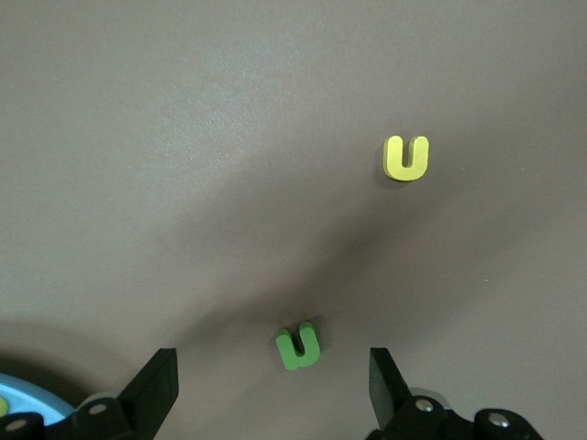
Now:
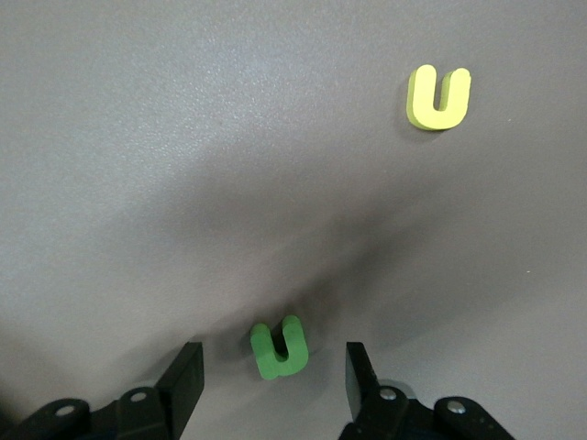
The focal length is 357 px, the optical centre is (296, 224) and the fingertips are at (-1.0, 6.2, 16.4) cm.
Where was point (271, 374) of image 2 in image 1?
[292, 366]
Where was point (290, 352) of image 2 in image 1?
[306, 349]
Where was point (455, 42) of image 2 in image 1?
[416, 117]
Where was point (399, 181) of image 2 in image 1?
[381, 215]
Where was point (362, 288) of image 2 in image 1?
[359, 297]
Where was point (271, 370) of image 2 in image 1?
[293, 363]
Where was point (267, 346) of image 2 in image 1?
[288, 345]
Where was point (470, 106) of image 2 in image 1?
[428, 164]
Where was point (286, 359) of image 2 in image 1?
[303, 354]
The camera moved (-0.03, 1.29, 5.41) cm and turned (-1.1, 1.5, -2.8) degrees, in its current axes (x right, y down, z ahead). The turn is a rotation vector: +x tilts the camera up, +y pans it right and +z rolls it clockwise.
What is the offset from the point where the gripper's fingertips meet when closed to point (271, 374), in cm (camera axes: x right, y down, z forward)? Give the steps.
In image 1: (292, 366)
Lens distortion: small
With the camera's turn undone = (292, 366) rotated by (1.1, -1.5, 2.8) degrees = (276, 358)
Parallax in y = 358 - 374 = -16 px
Pixels from centre = 358 - 224 = 134 px
Depth = (focal length × move down - pixels from centre × move ahead) / parallax = (357 × 1.29 - 134 × 5.41) / (-16) = (460.53 - 724.94) / (-16) = -264.41 / (-16) = 16.5 cm
Right of the camera = (x - centre x) × depth / focal length = (271 - 296) × 16.5 / 357 = -1.2 cm
Down from the camera = (y - centre y) × depth / focal length = (374 - 224) × 16.5 / 357 = 6.9 cm
Offset = (right, down, depth) - fingertips = (-1.2, 6.9, 16.5) - (-1.0, 6.2, 16.4) = (-0.2, 0.7, 0.1) cm
Would closing now pinch that exact spot? yes
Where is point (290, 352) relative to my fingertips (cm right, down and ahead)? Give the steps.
In image 1: (306, 349)
Lens distortion: small, but there's too little parallax to triangulate reliably
Depth ≈ 15.6 cm
Right of the camera = (x - centre x) × depth / focal length = (290 - 296) × 15.6 / 357 = -0.3 cm
Down from the camera = (y - centre y) × depth / focal length = (352 - 224) × 15.6 / 357 = 5.6 cm
Offset = (right, down, depth) - fingertips = (-0.3, 5.6, 15.6) - (-1.0, 6.2, 16.4) = (0.7, -0.6, -0.8) cm
Would closing now pinch that exact spot? yes
